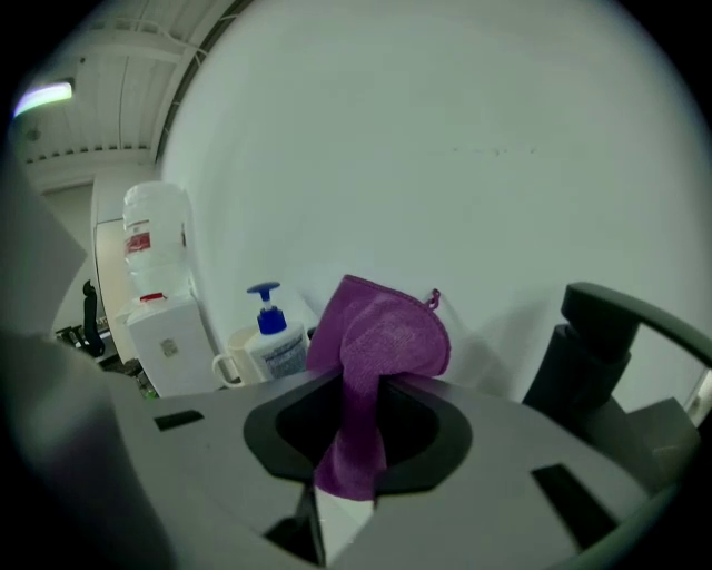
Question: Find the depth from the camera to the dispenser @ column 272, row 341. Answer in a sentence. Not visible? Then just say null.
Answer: I'd say 167 millimeters.

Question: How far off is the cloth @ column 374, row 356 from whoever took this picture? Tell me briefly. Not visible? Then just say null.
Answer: Maybe 91 millimeters.

